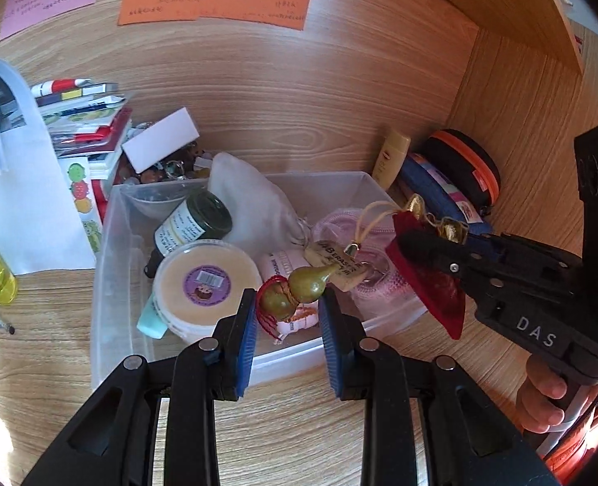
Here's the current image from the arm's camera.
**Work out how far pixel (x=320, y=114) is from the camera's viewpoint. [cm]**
31.7

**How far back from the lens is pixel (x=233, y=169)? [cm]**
18.5

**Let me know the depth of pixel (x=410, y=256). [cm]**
13.8

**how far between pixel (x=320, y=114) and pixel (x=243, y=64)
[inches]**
5.0

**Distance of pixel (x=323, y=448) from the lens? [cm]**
14.1

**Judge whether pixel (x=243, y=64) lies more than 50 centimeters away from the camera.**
no

